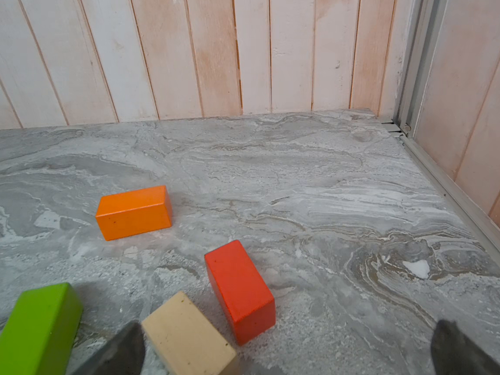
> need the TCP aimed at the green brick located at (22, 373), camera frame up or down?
down
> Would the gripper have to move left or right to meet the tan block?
left
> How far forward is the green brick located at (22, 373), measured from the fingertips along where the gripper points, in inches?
1.4
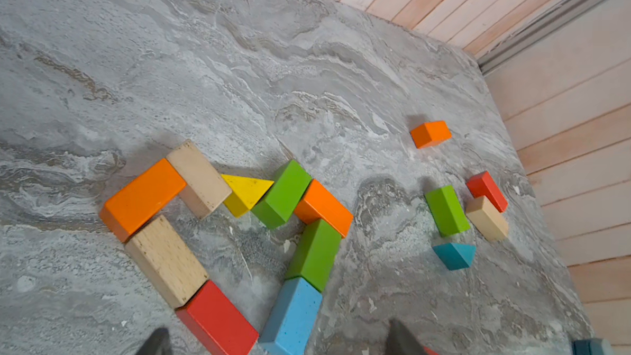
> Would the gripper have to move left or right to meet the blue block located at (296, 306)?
right
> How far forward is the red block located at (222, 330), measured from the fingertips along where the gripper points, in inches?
4.5
